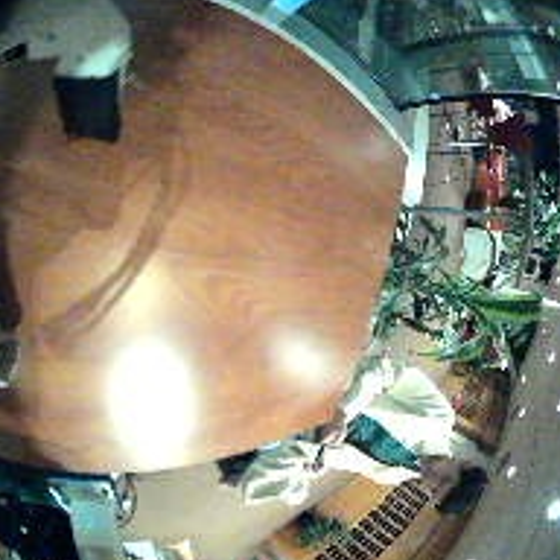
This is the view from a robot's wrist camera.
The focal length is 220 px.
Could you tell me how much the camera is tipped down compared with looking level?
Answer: 52°
